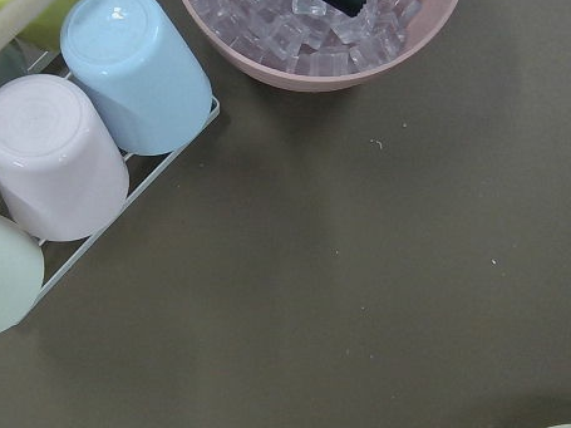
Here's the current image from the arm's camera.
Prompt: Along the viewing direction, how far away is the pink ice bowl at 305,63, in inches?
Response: about 16.2 in

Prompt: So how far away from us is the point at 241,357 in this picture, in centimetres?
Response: about 43.0 cm

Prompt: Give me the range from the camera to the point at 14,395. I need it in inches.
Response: about 16.3 in

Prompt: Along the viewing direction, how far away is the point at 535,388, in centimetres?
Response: about 44.3 cm

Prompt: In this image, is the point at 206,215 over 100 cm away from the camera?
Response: no

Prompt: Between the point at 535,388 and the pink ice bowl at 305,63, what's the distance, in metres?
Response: about 0.291 m

